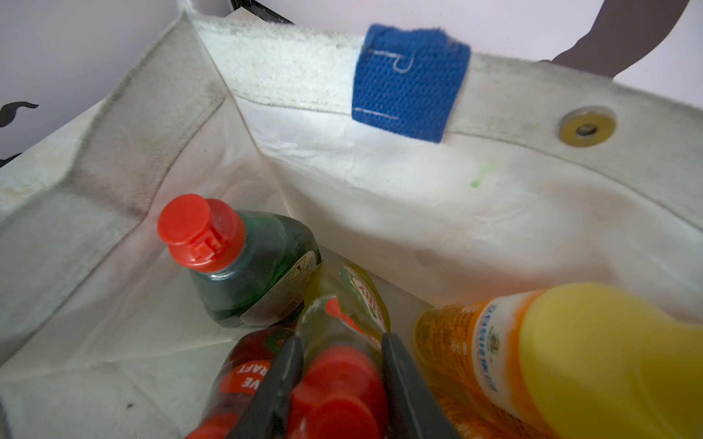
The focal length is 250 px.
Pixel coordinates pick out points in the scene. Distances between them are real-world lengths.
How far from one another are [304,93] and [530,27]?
300mm

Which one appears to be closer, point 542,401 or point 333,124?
point 542,401

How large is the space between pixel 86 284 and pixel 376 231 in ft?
0.57

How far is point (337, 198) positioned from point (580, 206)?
0.449ft

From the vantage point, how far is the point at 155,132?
9.5cm

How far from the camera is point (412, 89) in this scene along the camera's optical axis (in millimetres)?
98

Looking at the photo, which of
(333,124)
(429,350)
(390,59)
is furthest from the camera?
(429,350)

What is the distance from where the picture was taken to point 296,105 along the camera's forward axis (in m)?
0.12

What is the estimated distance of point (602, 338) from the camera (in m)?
0.07

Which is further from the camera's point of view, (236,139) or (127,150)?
(236,139)

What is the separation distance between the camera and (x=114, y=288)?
10.1cm

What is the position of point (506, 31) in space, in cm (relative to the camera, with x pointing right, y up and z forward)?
(18.7, 19.0, 27.9)

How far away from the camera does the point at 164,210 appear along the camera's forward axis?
0.10 metres

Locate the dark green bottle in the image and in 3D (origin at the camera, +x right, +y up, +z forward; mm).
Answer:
(259, 274), at (-45, -32, 134)

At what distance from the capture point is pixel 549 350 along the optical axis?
8.5cm

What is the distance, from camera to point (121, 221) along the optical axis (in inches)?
3.62

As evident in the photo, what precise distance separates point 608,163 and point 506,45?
26.8 cm

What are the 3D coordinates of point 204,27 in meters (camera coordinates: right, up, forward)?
(-0.054, 0.067, 0.096)
